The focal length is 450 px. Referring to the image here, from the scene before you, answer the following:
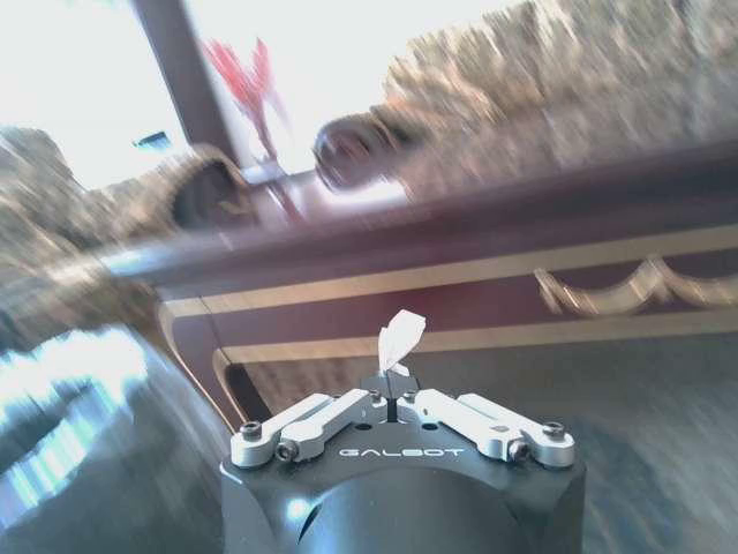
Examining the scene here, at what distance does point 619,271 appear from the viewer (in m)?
0.366
